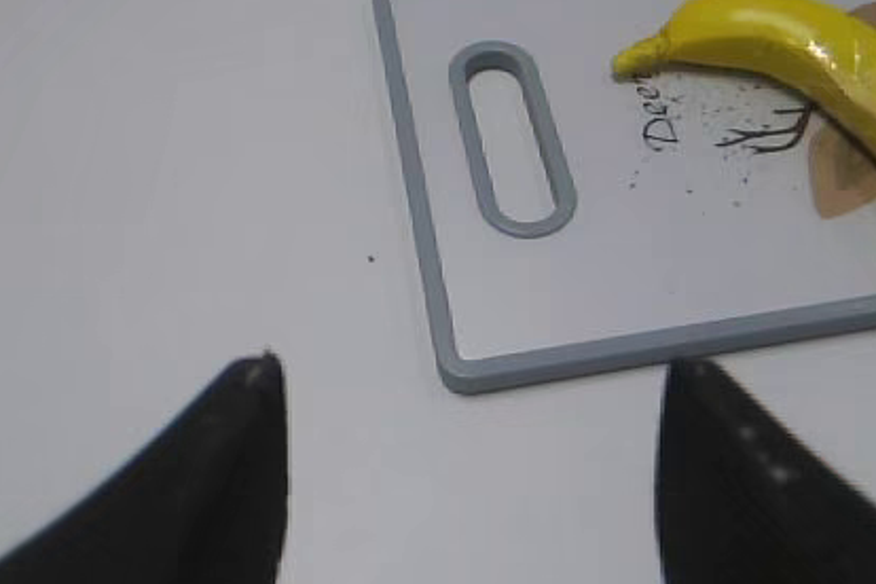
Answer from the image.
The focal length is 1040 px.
Question: how much further does the gripper need to advance to be level with the cutting board located at (682, 212)
[centimetres] Digits only.
Answer: 28.2

Question: Say whether the banana located at (783, 37) is less than 80 cm from the pincer tips.
Answer: yes

Question: In this picture, the cutting board located at (682, 212) is left of the gripper or right?
Answer: right

